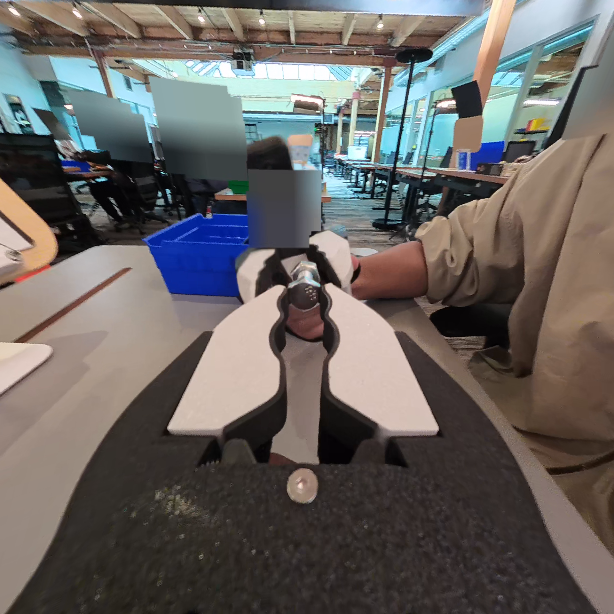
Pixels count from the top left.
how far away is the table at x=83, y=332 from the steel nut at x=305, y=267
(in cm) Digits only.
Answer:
39.2
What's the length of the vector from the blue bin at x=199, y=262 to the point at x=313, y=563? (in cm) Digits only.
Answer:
43.9
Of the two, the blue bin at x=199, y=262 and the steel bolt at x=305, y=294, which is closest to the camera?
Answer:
steel bolt
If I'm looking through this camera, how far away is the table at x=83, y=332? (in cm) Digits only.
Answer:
36.9
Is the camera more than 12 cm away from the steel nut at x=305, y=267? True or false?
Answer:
True
